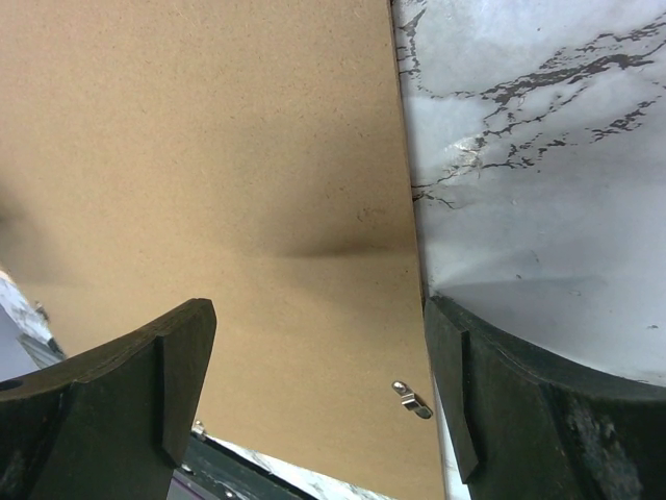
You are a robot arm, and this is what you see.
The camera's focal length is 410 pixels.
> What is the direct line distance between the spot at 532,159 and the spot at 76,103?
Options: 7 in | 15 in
7 in
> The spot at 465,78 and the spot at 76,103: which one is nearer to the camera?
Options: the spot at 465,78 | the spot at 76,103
the spot at 465,78
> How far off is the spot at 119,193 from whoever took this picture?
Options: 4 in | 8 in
8 in
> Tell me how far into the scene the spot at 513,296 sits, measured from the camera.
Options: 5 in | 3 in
5 in
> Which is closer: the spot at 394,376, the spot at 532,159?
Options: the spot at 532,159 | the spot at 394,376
the spot at 532,159
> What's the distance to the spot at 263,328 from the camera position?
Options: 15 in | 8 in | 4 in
8 in
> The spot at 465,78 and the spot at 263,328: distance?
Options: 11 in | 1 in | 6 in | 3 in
6 in
